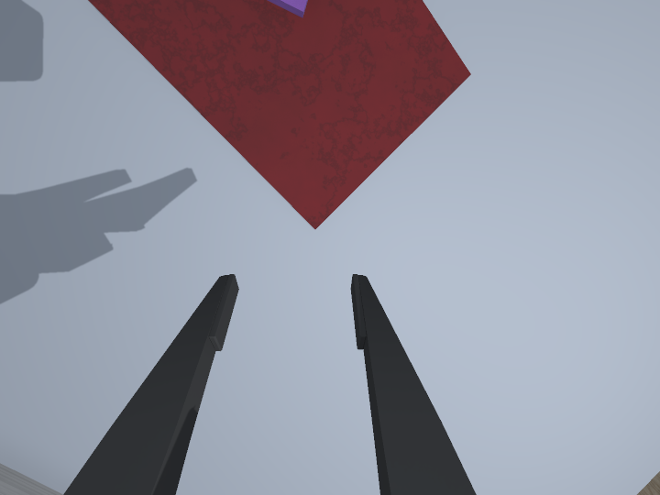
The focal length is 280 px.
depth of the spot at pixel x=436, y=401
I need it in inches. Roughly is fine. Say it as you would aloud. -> fifteen inches
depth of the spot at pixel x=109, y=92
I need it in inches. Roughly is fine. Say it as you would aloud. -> ten inches
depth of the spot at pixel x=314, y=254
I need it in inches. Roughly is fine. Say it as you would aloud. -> twelve inches
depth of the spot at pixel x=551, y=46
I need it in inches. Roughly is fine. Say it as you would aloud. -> thirteen inches
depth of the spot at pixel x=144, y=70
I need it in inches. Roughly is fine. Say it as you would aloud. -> ten inches
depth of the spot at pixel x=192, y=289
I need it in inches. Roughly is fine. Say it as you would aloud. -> twelve inches
